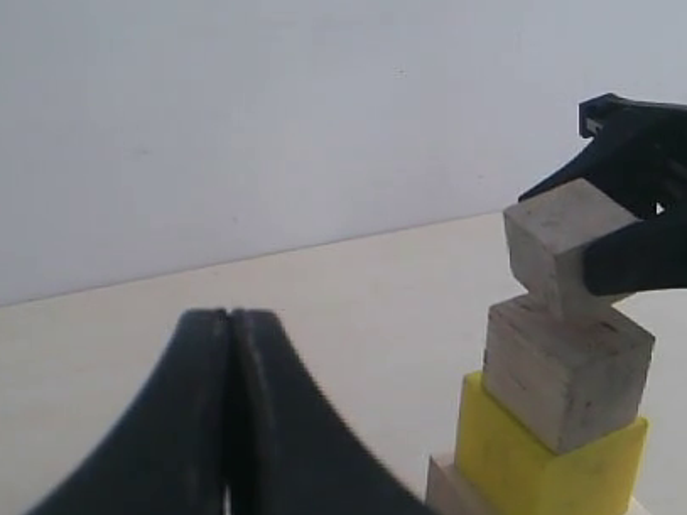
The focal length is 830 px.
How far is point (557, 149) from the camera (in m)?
0.812
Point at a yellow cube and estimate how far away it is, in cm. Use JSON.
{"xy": [547, 495], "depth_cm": 38.8}
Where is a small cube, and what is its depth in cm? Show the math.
Position in the image: (552, 228)
Edges: (556, 188), (594, 307)
Apparent span = sqrt((594 - 556)**2 + (307 - 188)**2) = 125 px
True span ~ 5.2 cm
Distance from the camera = focal length * true span / apparent span = 830 * 5.2 / 125 = 34.5 cm
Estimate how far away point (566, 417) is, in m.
0.367
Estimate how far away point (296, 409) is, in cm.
8.8
